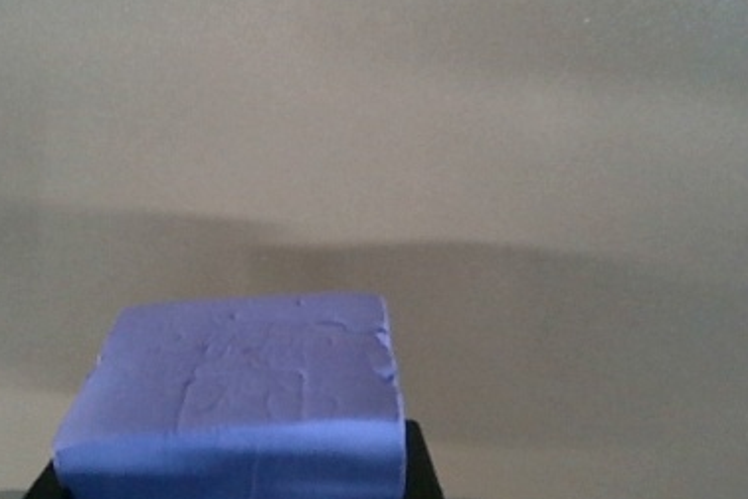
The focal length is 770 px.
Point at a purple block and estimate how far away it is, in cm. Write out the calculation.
Location: (232, 438)
Edge pixels: (60, 474), (402, 474)
Size in the image = 402 - 60 = 342 px
Physical size ≈ 5.7 cm
Depth = focal length · physical size / size in the image = 770 · 5.7 / 342 = 12.8 cm
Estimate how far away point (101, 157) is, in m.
0.228
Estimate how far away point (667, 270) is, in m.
0.220
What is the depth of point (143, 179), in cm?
22.9
